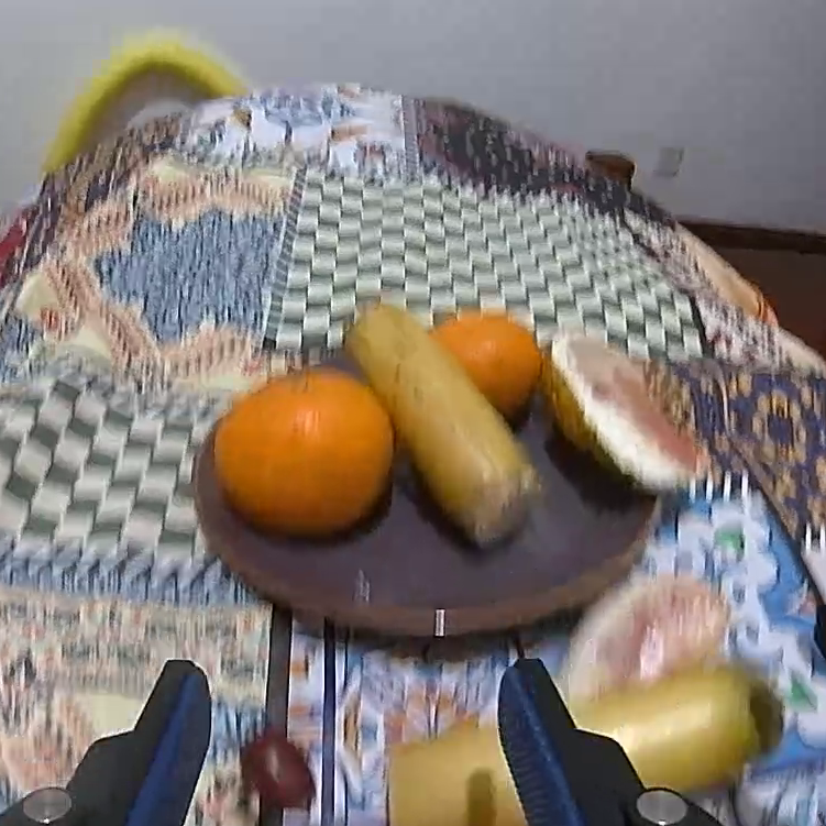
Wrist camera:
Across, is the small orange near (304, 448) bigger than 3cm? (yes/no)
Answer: yes
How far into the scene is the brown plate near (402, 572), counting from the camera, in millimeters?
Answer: roughly 241mm
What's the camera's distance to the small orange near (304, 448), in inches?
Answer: roughly 9.2in
